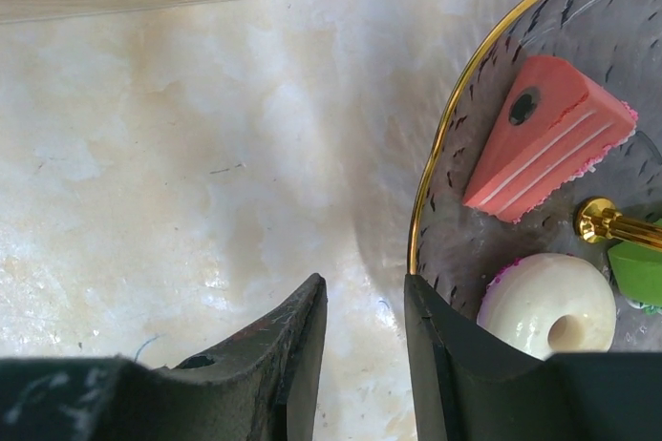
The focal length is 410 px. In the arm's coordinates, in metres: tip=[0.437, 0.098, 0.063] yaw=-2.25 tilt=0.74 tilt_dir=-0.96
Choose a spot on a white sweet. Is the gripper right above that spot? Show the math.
White sweet: at (548, 311)
Where the gripper would land: (346, 253)
Gap right in the picture: about 0.086 m
Gap up in the picture: about -0.024 m
Picture right, in the arm's axes = (cos(yaw), sin(yaw)) = (cos(-2.25), sin(-2.25)) = (-0.628, -0.778)
Picture up, in the arm's axes = (-sin(yaw), cos(yaw)) = (0.778, -0.628)
Move = gap right * picture right + gap up * picture up = 0.086 * (-0.628, -0.778) + (-0.024) * (0.778, -0.628) = (-0.073, -0.052) m
New position = tip + move = (0.437, 0.098) + (-0.073, -0.052) = (0.364, 0.046) m
Length of the move = sqrt((-0.073)^2 + (-0.052)^2) = 0.090 m
Lined up (within 0.02 m)? 0.090 >= 0.02, so no
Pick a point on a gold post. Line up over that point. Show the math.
Gold post: at (602, 223)
Where the gripper would land: (346, 253)
Gap right in the picture: about 0.131 m
Gap up in the picture: about 0.011 m
Picture right, in the arm's axes = (cos(yaw), sin(yaw)) = (cos(-2.25), sin(-2.25)) = (-0.628, -0.778)
Picture up, in the arm's axes = (-sin(yaw), cos(yaw)) = (0.778, -0.628)
Move = gap right * picture right + gap up * picture up = 0.131 * (-0.628, -0.778) + 0.011 * (0.778, -0.628) = (-0.074, -0.109) m
New position = tip + move = (0.437, 0.098) + (-0.074, -0.109) = (0.363, -0.011) m
Length of the move = sqrt((-0.074)^2 + (-0.109)^2) = 0.132 m
Lined up already (within 0.02 m)? 0.132 >= 0.02, so no
